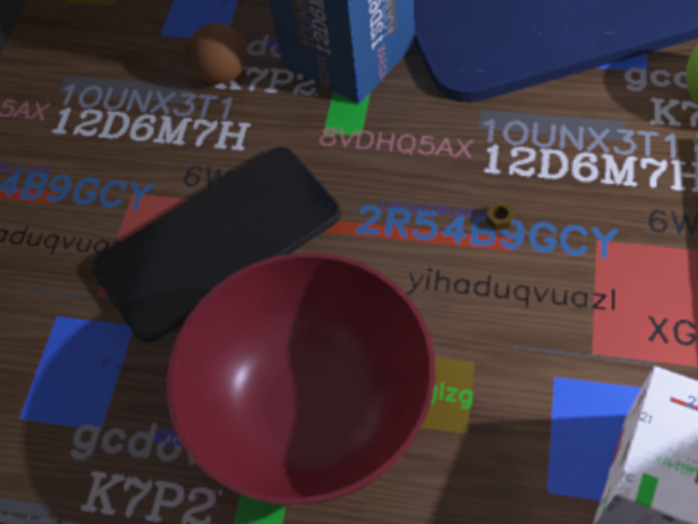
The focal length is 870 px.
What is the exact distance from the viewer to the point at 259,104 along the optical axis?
2.081ft

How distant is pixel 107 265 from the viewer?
0.566 m

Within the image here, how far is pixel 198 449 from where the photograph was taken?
458mm

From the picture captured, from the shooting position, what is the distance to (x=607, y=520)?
1.448 ft

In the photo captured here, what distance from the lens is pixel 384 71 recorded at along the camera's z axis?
0.632 m

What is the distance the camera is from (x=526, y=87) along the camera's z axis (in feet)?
2.039

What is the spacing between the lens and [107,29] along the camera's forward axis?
685 millimetres

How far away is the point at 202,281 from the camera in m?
0.554

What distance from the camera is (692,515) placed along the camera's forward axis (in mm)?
398
